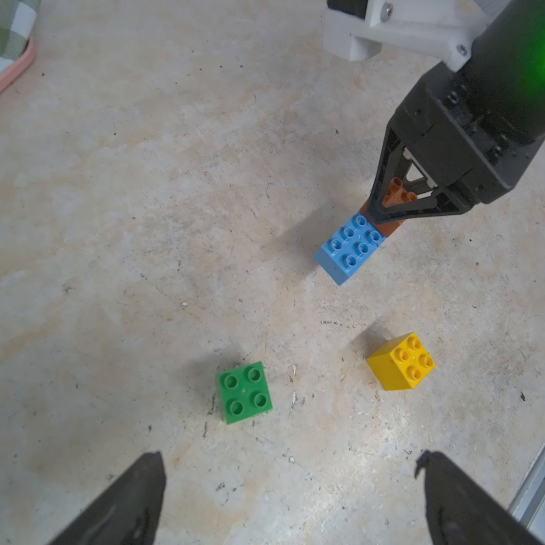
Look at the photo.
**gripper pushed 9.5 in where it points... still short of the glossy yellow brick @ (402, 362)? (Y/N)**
N

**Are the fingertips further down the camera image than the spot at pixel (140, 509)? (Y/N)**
N.

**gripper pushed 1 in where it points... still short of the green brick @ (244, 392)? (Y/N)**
Y

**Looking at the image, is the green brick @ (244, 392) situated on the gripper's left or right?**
Going by the photo, left.

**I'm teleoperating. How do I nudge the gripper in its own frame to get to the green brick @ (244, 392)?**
Measured from the fingertips in the gripper's frame, the green brick @ (244, 392) lies 1.0 in left, 2.4 in down and 3.5 in forward.

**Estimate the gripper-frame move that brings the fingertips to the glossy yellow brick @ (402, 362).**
Using the gripper's own axes, the move from the fingertips to the glossy yellow brick @ (402, 362) is 3.7 in right, 2.7 in down and 5.0 in forward.

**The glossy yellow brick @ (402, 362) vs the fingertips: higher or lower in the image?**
The glossy yellow brick @ (402, 362) is higher in the image.

